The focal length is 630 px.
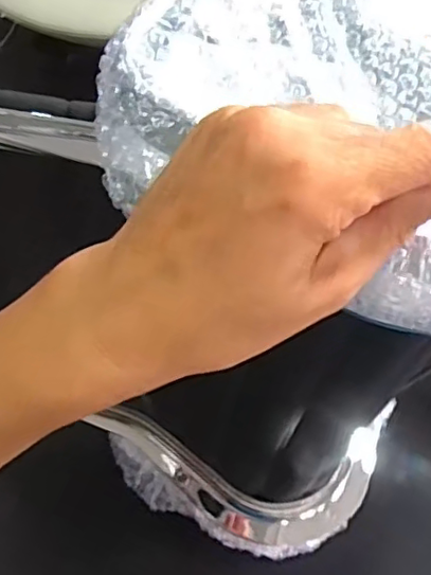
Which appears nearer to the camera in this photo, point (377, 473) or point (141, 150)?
point (141, 150)

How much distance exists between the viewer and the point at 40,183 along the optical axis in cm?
45.1

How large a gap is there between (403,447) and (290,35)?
0.57 metres

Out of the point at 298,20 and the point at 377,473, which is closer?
the point at 298,20

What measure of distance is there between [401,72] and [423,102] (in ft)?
0.07

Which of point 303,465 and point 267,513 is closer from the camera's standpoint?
point 303,465

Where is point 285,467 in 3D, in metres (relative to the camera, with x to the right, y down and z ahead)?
(0.064, 0.165, 0.641)

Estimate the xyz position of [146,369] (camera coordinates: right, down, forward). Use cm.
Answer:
(-2.5, 2.8, 22.7)

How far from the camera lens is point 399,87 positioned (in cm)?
31.2

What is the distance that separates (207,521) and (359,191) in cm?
60.0

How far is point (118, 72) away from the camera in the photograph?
287 mm

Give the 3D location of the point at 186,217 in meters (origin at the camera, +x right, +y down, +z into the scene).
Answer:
(-0.010, -0.024, 0.214)

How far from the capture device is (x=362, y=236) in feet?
0.75

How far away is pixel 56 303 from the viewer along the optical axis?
0.24 metres

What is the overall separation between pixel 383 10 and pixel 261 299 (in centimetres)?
22.5

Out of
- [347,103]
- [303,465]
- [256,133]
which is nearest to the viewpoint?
[256,133]

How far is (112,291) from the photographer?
226mm

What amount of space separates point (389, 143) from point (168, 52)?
14.1 cm

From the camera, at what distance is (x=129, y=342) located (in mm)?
222

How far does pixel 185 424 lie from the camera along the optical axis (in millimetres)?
685

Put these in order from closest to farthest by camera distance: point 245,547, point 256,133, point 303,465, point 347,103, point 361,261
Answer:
1. point 256,133
2. point 361,261
3. point 347,103
4. point 303,465
5. point 245,547

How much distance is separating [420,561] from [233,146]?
66.5 centimetres

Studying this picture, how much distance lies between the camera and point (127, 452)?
725 mm
